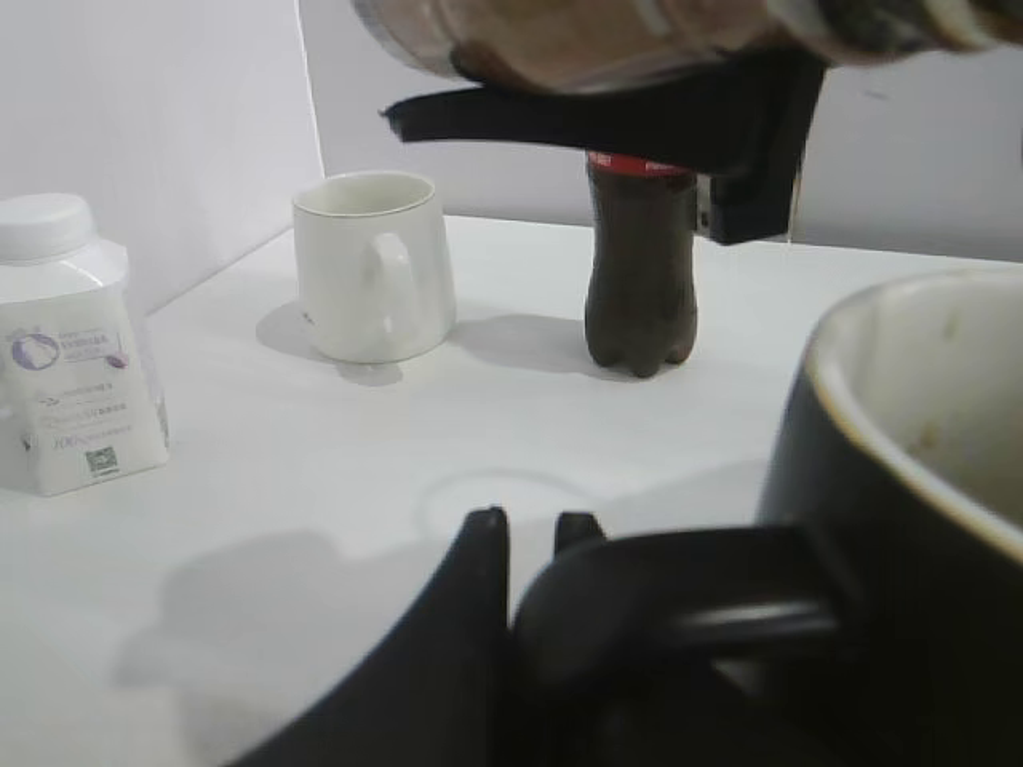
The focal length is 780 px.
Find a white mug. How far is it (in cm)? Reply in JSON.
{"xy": [371, 264], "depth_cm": 41.2}
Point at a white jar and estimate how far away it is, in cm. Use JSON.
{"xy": [72, 342], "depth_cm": 32.6}
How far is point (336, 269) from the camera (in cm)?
41.9
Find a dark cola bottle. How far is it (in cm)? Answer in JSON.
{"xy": [640, 264], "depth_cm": 39.6}
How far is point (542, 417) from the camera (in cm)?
39.4
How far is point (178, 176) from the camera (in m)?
0.525
